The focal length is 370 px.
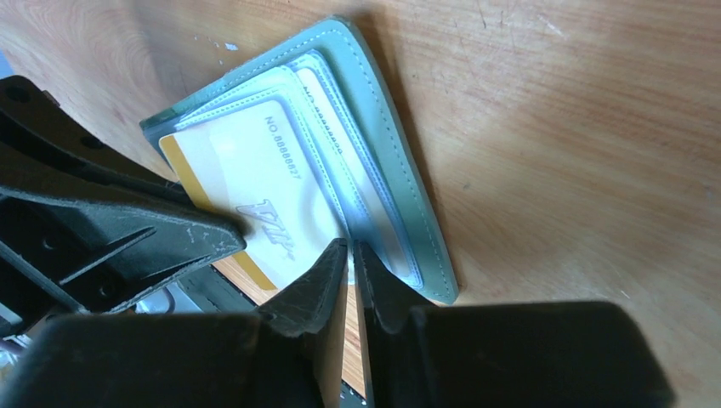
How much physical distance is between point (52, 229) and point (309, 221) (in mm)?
110

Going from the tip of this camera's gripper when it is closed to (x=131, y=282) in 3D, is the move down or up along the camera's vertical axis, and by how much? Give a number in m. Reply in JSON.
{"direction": "down", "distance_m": 0.020}

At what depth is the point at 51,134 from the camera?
0.492ft

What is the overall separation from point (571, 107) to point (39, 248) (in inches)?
7.63

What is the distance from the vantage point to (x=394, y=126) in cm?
10.8

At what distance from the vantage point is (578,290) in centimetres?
10.1

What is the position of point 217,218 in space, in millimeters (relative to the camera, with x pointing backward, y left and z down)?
(-146, 56, 6)

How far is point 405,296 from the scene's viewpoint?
8.6 centimetres

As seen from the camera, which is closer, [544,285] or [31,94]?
[544,285]

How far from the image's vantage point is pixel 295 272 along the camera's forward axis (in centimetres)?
16.1

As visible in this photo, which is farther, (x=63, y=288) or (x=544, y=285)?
(x=63, y=288)

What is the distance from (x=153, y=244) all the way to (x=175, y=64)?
0.319 ft

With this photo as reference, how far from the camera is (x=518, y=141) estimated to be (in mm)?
92

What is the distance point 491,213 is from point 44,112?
185 mm

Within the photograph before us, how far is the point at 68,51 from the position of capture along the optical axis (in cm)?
29.3

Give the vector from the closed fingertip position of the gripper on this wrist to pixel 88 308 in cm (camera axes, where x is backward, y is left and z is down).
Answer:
(-0.8, 11.6, 2.9)

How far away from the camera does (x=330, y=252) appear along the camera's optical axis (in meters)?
0.12

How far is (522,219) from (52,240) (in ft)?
0.59

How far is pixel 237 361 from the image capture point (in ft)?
0.10

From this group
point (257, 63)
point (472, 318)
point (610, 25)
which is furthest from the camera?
point (257, 63)

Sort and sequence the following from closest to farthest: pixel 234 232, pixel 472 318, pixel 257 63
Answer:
pixel 472 318, pixel 257 63, pixel 234 232

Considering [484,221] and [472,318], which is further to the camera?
[484,221]

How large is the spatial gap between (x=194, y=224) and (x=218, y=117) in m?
0.04

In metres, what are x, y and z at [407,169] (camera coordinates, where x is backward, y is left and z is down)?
(-0.114, -0.016, -0.010)

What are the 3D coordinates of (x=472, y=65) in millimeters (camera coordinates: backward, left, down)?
(-90, -29, -34)

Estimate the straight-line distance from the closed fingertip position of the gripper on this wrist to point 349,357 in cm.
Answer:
11.3

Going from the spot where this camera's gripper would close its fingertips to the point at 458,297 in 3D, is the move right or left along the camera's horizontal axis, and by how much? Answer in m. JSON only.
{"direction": "right", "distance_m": 0.038}
